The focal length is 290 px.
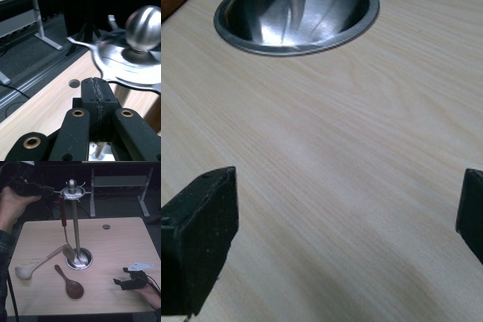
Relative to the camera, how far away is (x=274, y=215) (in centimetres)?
14.5

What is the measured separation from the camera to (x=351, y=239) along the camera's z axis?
0.136m

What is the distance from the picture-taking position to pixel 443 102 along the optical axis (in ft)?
0.605

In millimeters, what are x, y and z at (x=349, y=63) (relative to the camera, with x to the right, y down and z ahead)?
(20, -71, 213)

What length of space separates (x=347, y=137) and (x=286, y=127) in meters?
0.038

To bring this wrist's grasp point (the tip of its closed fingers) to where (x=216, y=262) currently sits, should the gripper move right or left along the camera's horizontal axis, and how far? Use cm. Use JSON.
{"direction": "left", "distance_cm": 3.6}

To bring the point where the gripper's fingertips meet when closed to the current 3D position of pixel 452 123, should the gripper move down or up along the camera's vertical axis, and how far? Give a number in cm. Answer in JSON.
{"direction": "up", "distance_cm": 2.8}

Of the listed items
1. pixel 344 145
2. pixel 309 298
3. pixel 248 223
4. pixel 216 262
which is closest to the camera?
pixel 216 262

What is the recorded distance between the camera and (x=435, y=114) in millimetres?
179

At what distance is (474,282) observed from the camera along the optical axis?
0.122 m

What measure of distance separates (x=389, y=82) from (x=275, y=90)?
0.078m

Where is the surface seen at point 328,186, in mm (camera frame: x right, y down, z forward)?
(3, 13, 153)

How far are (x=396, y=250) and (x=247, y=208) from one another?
7.5 centimetres

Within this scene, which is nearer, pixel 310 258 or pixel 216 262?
pixel 216 262

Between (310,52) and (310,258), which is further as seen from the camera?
(310,52)

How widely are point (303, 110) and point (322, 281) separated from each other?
10.5 cm

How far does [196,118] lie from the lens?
18.9 centimetres

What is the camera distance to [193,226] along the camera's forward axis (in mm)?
65

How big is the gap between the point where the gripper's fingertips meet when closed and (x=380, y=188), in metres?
0.045

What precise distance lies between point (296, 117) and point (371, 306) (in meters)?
0.114

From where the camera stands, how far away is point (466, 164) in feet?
0.513

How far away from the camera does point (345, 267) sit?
0.128 metres

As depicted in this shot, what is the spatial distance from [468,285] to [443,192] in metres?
0.044

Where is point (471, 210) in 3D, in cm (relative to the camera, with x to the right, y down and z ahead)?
(4.5, 1.5, 8.8)

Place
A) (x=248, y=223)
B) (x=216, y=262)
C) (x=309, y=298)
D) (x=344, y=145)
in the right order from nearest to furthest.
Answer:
(x=216, y=262) → (x=309, y=298) → (x=248, y=223) → (x=344, y=145)

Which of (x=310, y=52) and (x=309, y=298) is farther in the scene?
(x=310, y=52)

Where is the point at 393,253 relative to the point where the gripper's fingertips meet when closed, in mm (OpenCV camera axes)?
(25, 35, 19)
